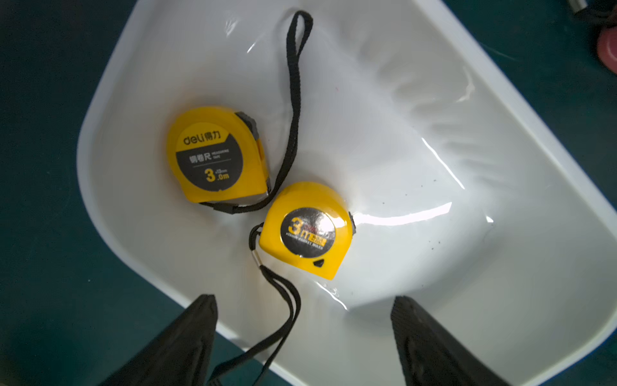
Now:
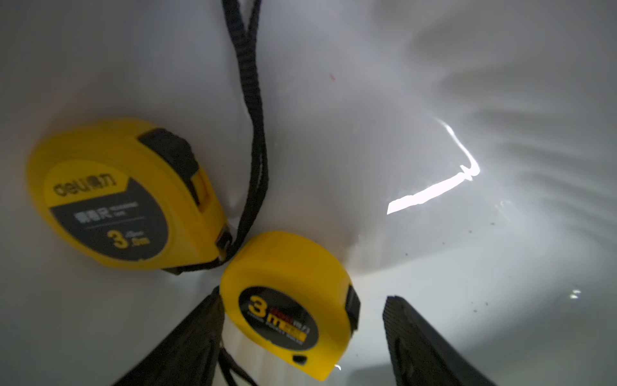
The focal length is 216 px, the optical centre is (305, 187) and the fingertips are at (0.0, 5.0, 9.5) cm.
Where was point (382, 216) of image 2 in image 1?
[369, 176]
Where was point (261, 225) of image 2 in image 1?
[291, 180]
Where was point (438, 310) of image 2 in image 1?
[408, 250]
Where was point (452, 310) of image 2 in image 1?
[417, 249]
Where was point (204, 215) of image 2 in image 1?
[262, 163]
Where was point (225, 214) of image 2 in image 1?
[267, 173]
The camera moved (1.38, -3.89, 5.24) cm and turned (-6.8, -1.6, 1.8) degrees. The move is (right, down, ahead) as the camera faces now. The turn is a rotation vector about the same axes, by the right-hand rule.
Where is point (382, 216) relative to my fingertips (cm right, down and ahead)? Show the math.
Match in image 1: (369, 176)
Lens distortion: small
Corrected for the turn = (369, 176) rotated by (6.8, 1.6, -1.8) degrees = (376, 148)
Shift in y = 148 - 216 = -68 px
Pixels from centre = 148 - 187 = -39 px
Depth = (focal length * move down - pixels from centre * move ahead) / shift = (216 * (-3.89) - (-39) * 5.24) / (-68) = (-840.24 - (-204.36)) / (-68) = -635.88 / (-68) = 9.4 cm
Right of the camera = (x - centre x) * depth / focal length = (382 - 305) * 9.4 / 216 = 3.4 cm
Down from the camera = (y - centre y) * depth / focal length = (216 - 187) * 9.4 / 216 = 1.3 cm
From the fingertips = (right, down, depth) - fingertips = (3.4, 1.3, 9.4) - (0.0, 5.0, 9.5) = (3.4, -3.7, -0.1) cm
Between the fingers? no
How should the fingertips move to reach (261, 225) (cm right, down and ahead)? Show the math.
Match in image 1: (291, 180)
Lens distortion: small
Corrected for the turn = (291, 180) rotated by (6.8, 1.6, -1.8) degrees = (296, 155)
Shift in y = 155 - 225 = -70 px
Pixels from centre = 155 - 187 = -32 px
Depth = (focal length * move down - pixels from centre * move ahead) / shift = (216 * (-3.89) - (-32) * 5.24) / (-70) = (-840.24 - (-167.68)) / (-70) = -672.56 / (-70) = 9.6 cm
Right of the camera = (x - centre x) * depth / focal length = (261 - 305) * 9.6 / 216 = -2.0 cm
Down from the camera = (y - centre y) * depth / focal length = (225 - 187) * 9.6 / 216 = 1.7 cm
From the fingertips = (right, down, depth) - fingertips = (-2.0, 1.7, 9.6) - (0.0, 5.0, 9.5) = (-2.0, -3.3, 0.1) cm
Between the fingers? no
